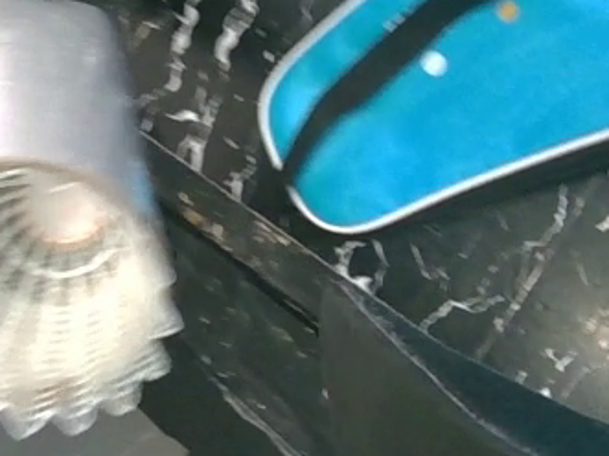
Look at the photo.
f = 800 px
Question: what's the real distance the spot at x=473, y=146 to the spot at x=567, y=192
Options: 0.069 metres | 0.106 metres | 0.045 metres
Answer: 0.045 metres

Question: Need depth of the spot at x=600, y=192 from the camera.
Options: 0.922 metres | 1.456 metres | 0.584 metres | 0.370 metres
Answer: 0.370 metres

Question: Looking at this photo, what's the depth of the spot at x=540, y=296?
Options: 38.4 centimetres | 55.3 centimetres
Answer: 38.4 centimetres

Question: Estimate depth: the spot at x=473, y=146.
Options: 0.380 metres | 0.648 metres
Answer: 0.380 metres

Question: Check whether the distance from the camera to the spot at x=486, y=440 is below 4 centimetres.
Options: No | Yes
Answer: No

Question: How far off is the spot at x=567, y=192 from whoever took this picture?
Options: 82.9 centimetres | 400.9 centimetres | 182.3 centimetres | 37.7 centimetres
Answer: 37.7 centimetres

